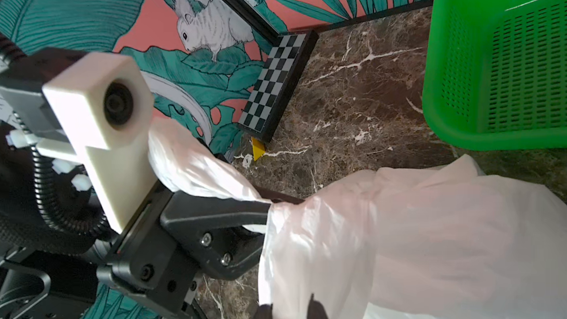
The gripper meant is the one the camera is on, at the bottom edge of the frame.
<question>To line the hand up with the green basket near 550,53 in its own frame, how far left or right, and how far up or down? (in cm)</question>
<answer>32.1 to the right; 5.5 up</answer>
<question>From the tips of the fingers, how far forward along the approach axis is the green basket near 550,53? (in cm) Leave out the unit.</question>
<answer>28.8</answer>
